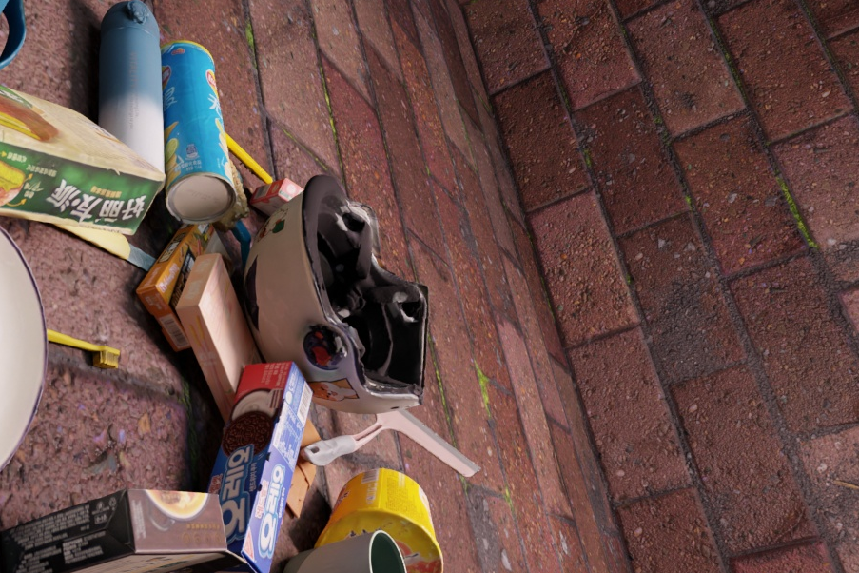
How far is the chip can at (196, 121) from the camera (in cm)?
90.6
